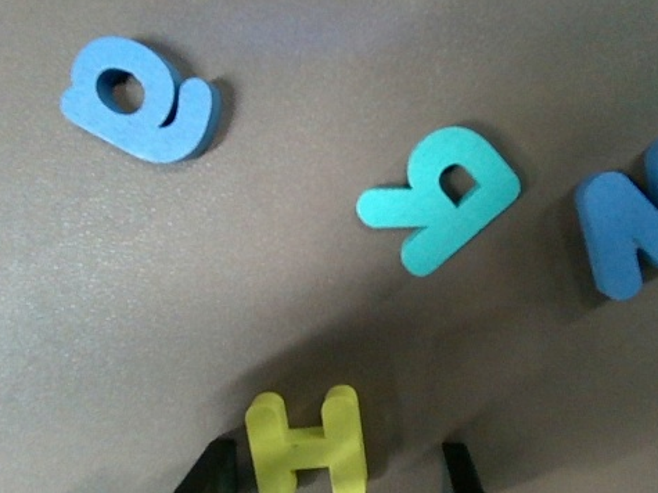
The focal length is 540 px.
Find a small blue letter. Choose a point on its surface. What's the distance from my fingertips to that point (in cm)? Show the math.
Where the fingertips would meet: pixel (337, 483), depth ≈ 16.4 cm
Small blue letter: pixel (171, 128), depth ≈ 12.2 cm
Ahead = object depth - fingertip depth = 12.2 - 16.4 = -4.2 cm
Right of the fingertips ≈ -3.5 cm
Down from the fingertips ≈ -9.7 cm
Straight-line distance = √(ahead² + right² + down²) = √((-4.2)² + (-3.5)² + (-9.7)²) = 11.1 cm
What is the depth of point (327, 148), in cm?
12.9
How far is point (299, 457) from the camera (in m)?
0.138
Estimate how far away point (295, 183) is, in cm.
13.1
